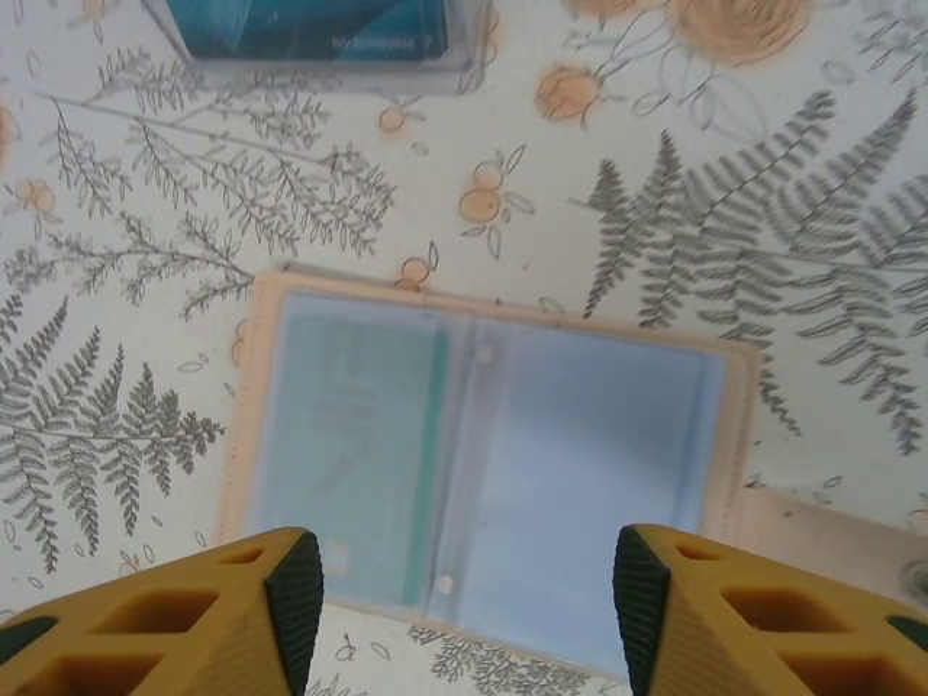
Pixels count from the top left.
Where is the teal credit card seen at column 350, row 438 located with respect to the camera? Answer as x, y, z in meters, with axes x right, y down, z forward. (-0.037, 0.029, 0.183)
